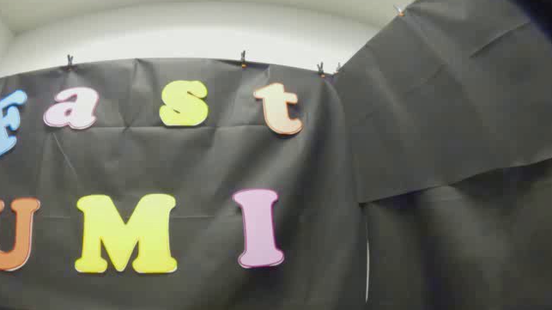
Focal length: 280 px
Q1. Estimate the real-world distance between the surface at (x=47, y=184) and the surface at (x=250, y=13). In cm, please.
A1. 158.2 centimeters

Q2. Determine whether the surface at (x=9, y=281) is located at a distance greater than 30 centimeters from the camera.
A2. yes

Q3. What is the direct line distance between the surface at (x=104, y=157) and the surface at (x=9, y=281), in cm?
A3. 62.3 centimeters

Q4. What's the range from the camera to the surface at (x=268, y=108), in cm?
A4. 115.4 centimeters

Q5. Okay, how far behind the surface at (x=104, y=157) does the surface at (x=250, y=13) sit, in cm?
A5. 73.4 centimeters

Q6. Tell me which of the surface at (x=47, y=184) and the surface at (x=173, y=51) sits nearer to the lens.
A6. the surface at (x=47, y=184)

